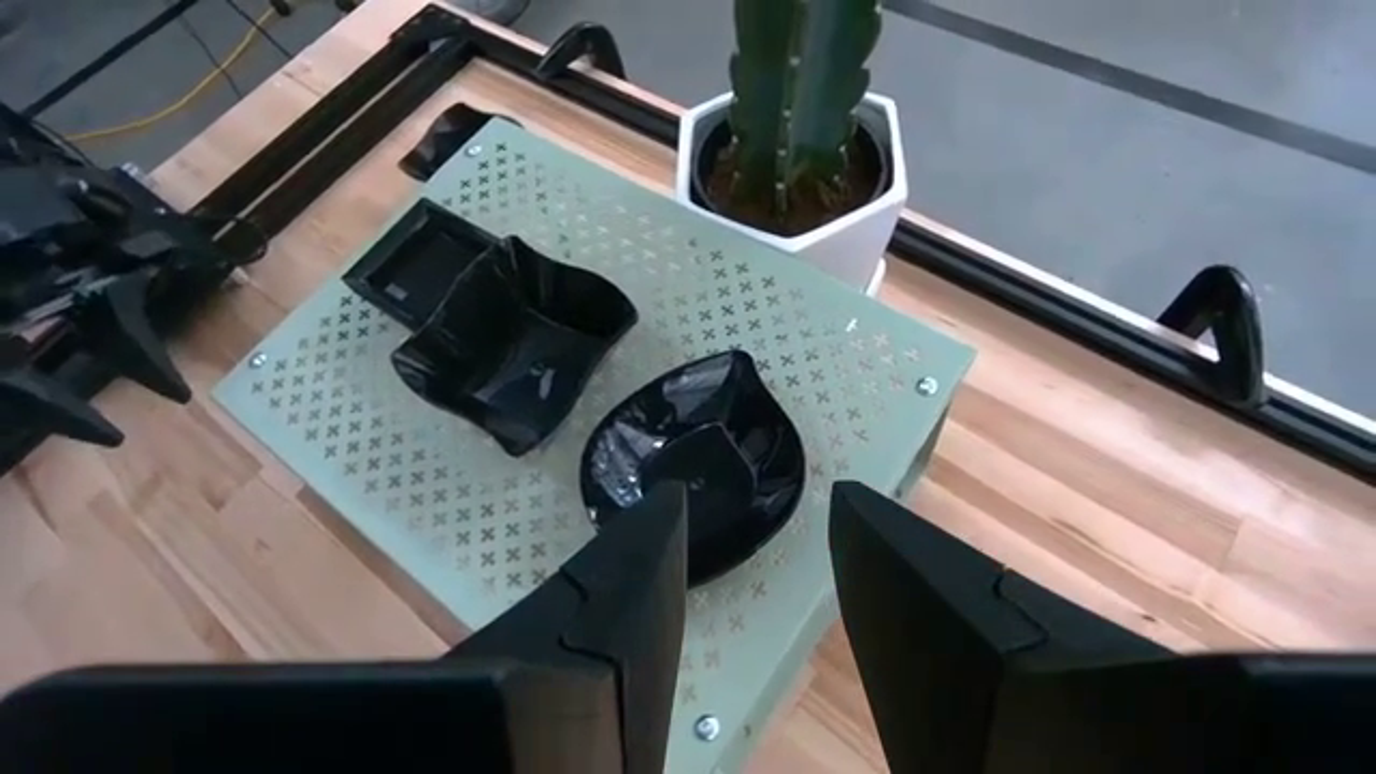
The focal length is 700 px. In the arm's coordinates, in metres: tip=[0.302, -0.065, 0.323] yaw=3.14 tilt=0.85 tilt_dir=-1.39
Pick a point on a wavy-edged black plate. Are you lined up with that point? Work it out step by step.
Wavy-edged black plate: pixel (699, 431)
Where the gripper would land if lowered straight down: (835, 678)
Error right in the image: about -0.043 m
Error up in the image: about 0.083 m
Image right, in the arm's axes = (cos(yaw), sin(yaw)) = (cos(3.14), sin(3.14)) = (-1.000, 0.002)
Image up, in the arm's axes = (-sin(yaw), cos(yaw)) = (-0.002, -1.000)
Move = error right * image right + error up * image up = -0.043 * (-1.000, 0.002) + 0.083 * (-0.002, -1.000) = (0.043, -0.083) m
New position = tip + move = (0.302, -0.065) + (0.043, -0.083) = (0.345, -0.148) m
Distance to move = sqrt(0.043^2 + (-0.083)^2) = 0.093 m
Lined up (within 0.02 m)? 0.093 >= 0.02, so no
